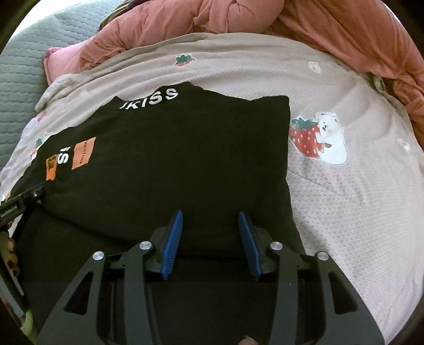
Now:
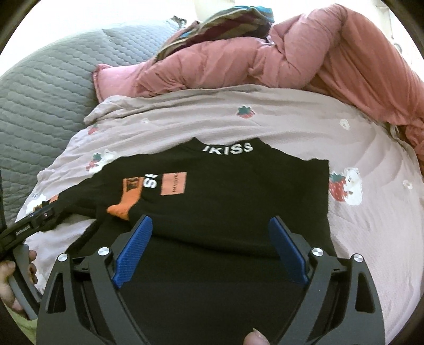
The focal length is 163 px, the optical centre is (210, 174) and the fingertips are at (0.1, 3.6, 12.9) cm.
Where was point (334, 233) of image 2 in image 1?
[302, 209]
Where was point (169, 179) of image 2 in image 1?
[79, 149]
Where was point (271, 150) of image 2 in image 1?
[203, 93]
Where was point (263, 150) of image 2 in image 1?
[192, 95]
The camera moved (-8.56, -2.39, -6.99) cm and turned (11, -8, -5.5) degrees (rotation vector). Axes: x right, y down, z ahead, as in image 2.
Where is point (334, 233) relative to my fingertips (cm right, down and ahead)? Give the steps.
In image 1: (302, 209)
Lens distortion: too large to triangulate
Depth ≈ 16.9 cm
Right of the camera ≈ 17.5 cm
Down from the camera ≈ 8.3 cm
Offset = (right, down, depth) − fingertips = (17.5, 8.3, 16.9) − (0.1, 3.6, 12.9) = (17.4, 4.7, 4.0) cm
Between the fingers? no
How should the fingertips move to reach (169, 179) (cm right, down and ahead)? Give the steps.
In image 1: (79, 149)
Lens distortion: too large to triangulate
Depth ≈ 27.5 cm
Right of the camera ≈ -7.1 cm
Down from the camera ≈ 0.9 cm
Offset = (right, down, depth) − fingertips = (-7.1, 0.9, 27.5) − (0.1, 3.6, 12.9) = (-7.2, -2.7, 14.6) cm
Between the fingers? no
